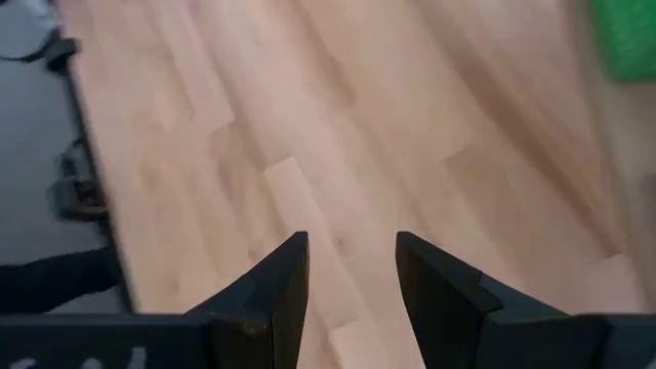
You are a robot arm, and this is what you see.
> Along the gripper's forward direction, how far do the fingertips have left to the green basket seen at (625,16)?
About 26.3 centimetres
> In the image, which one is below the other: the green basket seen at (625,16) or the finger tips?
The finger tips
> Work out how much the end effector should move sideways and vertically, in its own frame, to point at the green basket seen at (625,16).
Right: 28.1 centimetres, then up: 9.9 centimetres
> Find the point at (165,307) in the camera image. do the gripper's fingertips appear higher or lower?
Higher
